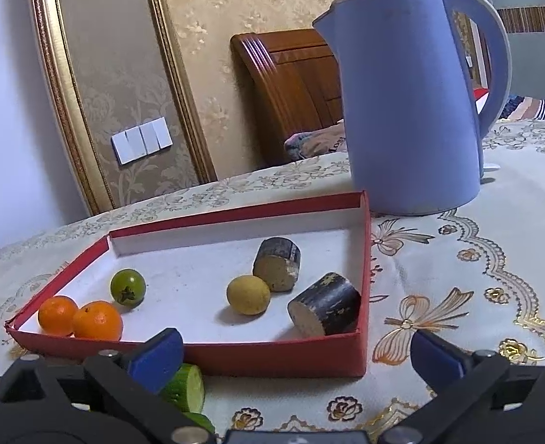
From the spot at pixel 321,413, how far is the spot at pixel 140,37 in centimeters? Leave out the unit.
110.8
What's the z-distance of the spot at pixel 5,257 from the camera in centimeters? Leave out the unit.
64.8
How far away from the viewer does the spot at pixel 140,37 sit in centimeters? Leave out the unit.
94.9
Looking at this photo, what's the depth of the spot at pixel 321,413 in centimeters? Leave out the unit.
16.7
